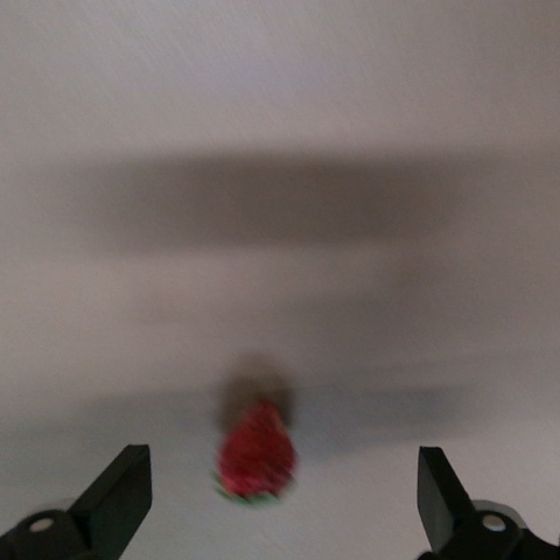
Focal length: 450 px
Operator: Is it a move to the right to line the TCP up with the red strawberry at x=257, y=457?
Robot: No
